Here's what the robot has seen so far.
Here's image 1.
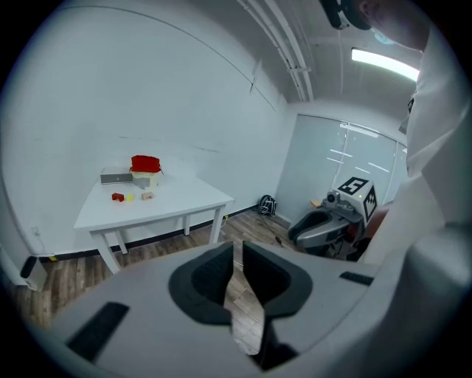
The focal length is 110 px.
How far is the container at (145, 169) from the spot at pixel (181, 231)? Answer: Around 0.970 meters.
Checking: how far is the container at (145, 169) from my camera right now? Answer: Around 0.551 meters.
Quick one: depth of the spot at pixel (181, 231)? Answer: Around 1.255 meters.
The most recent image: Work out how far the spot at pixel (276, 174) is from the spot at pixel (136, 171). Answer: Around 2.470 meters.
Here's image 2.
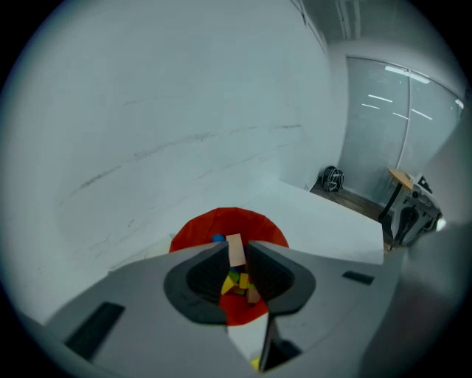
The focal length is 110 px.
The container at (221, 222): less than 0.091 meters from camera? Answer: No.
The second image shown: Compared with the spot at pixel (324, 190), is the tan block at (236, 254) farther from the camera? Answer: No.
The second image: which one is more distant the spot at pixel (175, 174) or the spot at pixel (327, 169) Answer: The spot at pixel (327, 169).
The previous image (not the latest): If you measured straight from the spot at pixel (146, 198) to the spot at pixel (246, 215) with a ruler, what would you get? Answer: Around 1.911 meters.
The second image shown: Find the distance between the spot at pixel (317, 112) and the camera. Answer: Around 0.766 meters.
